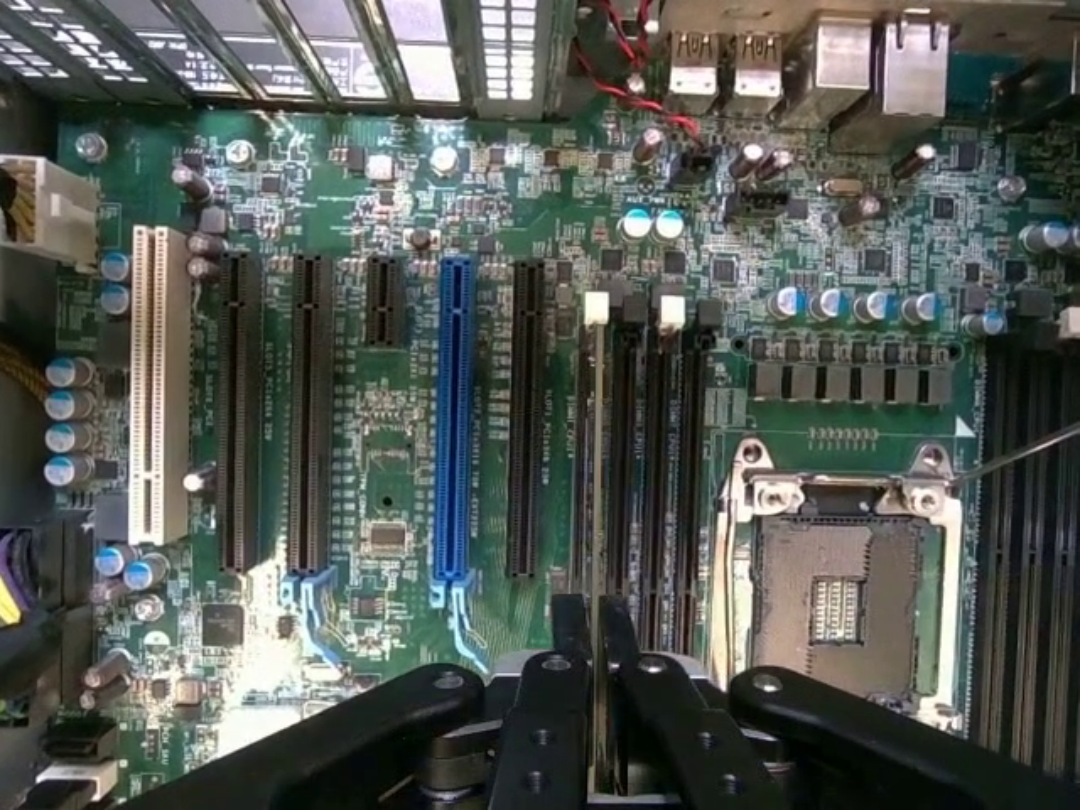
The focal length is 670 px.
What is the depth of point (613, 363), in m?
0.193
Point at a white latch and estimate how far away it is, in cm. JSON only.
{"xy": [594, 309], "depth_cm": 17.6}
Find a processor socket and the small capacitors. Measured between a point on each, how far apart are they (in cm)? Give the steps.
Processor socket: pixel (837, 591), depth ≈ 19.9 cm
Small capacitors: pixel (637, 223), depth ≈ 18.7 cm
Gap across the image ≈ 12.4 cm
Depth gap = 19.9 − 18.7 = 1.2 cm
Total distance = √(gap across the image² + depth gap²) = √(12.4² + 1.2²) = 12.5 cm
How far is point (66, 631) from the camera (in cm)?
17.9
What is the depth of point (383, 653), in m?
0.196
